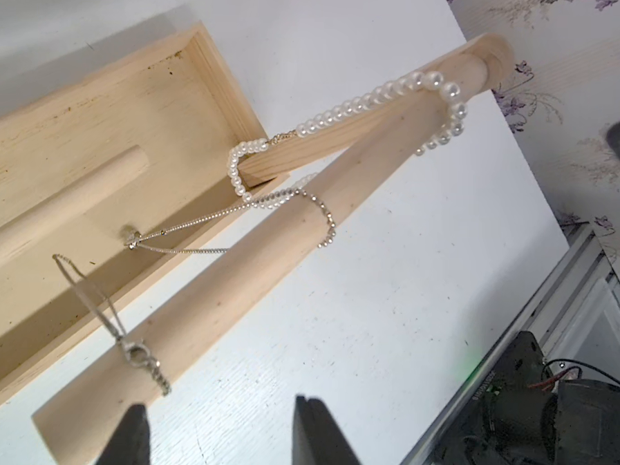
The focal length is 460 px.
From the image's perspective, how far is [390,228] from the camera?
20.77 inches

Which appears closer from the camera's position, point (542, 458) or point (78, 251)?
point (78, 251)

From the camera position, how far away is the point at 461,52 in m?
0.23

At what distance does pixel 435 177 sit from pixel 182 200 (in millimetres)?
319

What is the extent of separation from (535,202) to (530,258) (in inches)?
2.93

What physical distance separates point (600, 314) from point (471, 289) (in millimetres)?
252

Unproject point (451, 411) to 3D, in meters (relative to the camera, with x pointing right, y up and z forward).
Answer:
(0.139, -0.168, 0.548)

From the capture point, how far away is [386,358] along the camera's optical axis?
504mm

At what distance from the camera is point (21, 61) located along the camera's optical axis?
0.32m

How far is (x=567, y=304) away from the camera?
0.69 meters

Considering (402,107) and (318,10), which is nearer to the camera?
(402,107)

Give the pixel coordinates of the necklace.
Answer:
[145, 360]

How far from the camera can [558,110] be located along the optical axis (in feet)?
2.28

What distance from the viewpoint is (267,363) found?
0.42 meters

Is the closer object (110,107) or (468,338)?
(110,107)

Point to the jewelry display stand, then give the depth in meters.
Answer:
[3, 125], 0.281 meters

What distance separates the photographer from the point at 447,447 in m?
0.52

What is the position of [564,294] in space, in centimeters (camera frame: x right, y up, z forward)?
(32.1, -6.7, 69.1)

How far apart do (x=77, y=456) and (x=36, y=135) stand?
28.4cm
